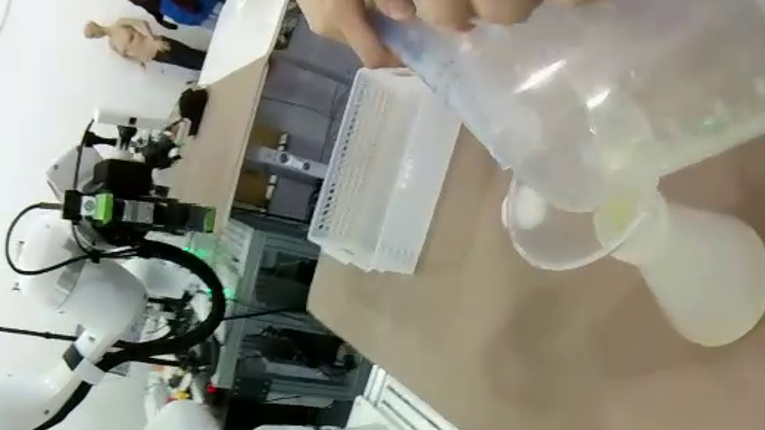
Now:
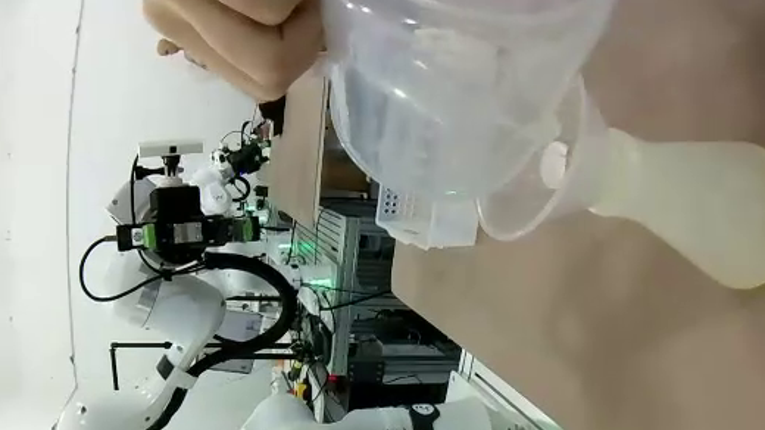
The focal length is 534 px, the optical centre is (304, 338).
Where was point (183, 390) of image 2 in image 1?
[88, 385]
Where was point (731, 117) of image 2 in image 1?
[711, 190]
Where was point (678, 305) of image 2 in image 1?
[635, 354]
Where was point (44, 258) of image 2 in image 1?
out of view
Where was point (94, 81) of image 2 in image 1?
[15, 53]
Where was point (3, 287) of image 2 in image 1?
out of view
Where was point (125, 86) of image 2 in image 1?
[44, 63]
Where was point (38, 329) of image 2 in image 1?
out of view
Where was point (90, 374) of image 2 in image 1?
out of view
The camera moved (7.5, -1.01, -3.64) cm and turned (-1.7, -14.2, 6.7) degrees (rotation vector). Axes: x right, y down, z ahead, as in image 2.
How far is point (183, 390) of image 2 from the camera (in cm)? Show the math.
Match in image 1: (88, 385)
Lens distortion: too large to triangulate
Depth by eye: about 81.1 cm
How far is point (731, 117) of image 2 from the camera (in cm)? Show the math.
Match in image 1: (711, 190)
Lens distortion: too large to triangulate
Depth by eye: about 28.3 cm
